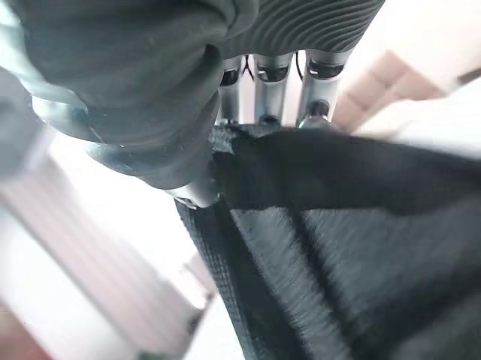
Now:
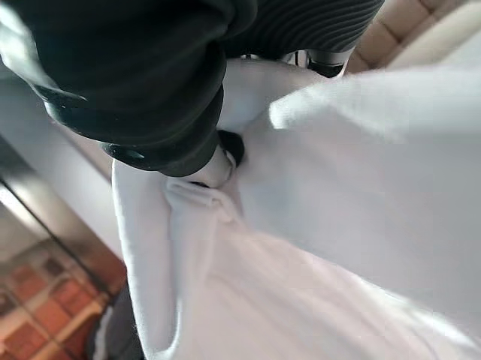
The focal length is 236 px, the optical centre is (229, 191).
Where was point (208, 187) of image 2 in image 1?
moved
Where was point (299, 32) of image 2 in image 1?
on the gripper
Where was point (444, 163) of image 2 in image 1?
out of view
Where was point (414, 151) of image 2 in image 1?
out of view
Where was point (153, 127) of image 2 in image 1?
on the gripper
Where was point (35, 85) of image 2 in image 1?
on the gripper
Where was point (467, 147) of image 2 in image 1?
out of view
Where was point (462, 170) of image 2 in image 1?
out of view
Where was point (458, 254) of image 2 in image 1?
out of view
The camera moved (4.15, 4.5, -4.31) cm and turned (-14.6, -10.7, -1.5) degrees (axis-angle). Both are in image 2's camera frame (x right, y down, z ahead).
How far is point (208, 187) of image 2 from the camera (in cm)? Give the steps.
Same point in image 1: it moved, so can't triangulate
Estimated depth ≈ 9.2 cm
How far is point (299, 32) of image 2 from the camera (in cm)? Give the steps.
Same point in image 1: it moves with the camera, so can't triangulate
Estimated depth ≈ 8.2 cm
